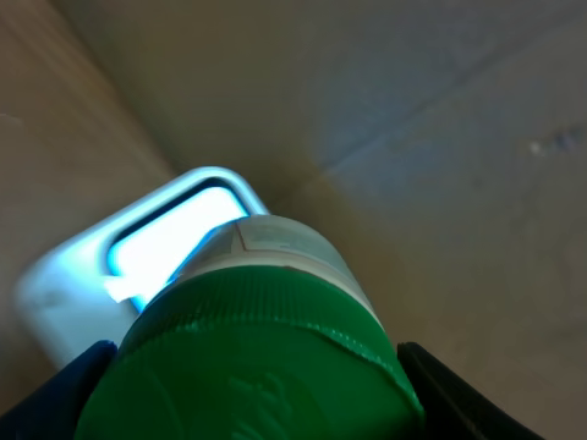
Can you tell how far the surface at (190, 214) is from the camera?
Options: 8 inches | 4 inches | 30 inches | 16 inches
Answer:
8 inches
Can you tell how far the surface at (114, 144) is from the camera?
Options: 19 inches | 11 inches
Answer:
11 inches
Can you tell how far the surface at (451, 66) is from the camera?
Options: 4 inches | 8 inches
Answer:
8 inches
